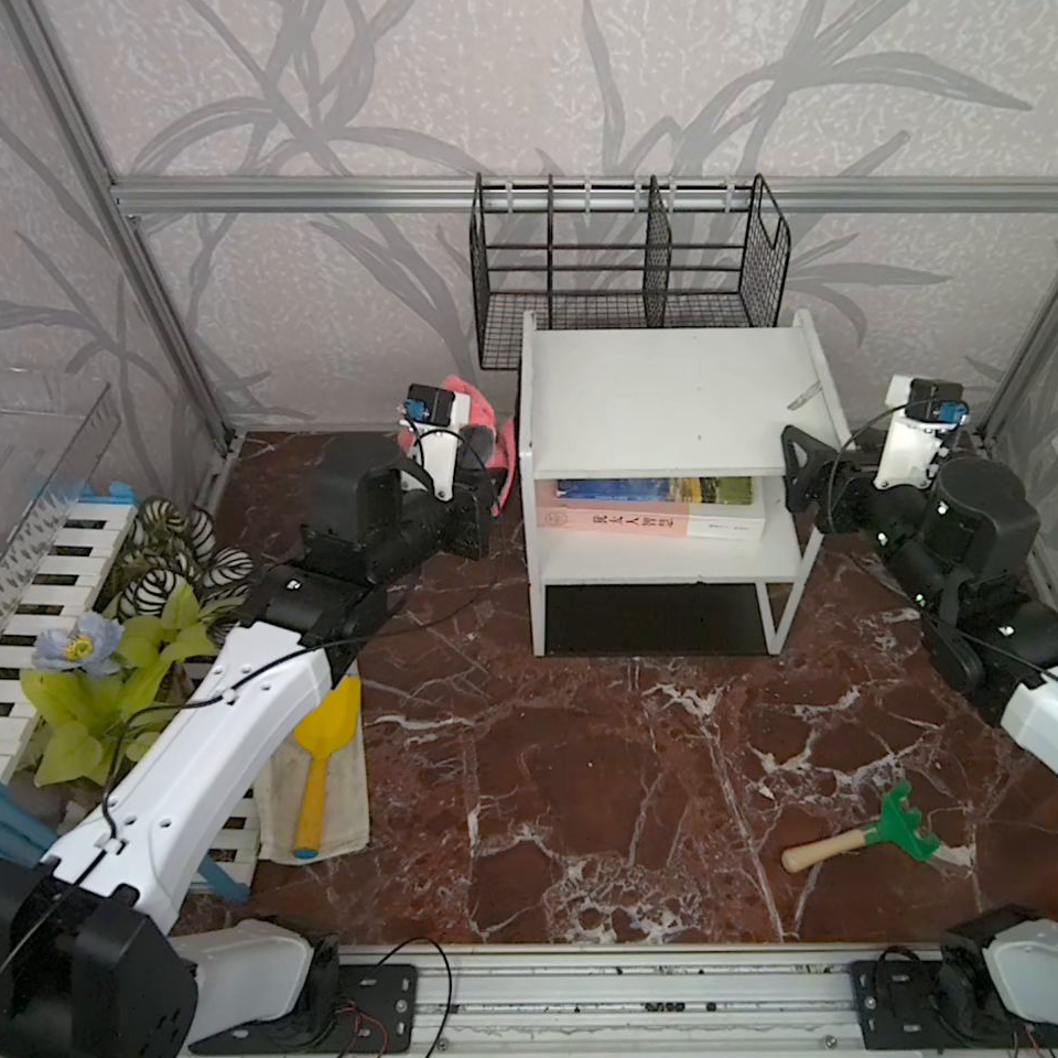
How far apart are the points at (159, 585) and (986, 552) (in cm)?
67.1
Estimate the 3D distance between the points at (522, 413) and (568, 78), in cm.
41.1
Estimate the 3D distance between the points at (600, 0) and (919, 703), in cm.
85.0
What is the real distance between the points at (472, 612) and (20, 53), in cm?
76.7
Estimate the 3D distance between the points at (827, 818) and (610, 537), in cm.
37.8
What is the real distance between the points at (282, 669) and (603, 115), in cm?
71.1
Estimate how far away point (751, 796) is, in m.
0.883
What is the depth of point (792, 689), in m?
0.966
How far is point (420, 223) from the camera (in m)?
1.013
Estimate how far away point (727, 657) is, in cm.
99.4
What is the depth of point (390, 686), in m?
0.969
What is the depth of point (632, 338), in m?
0.839
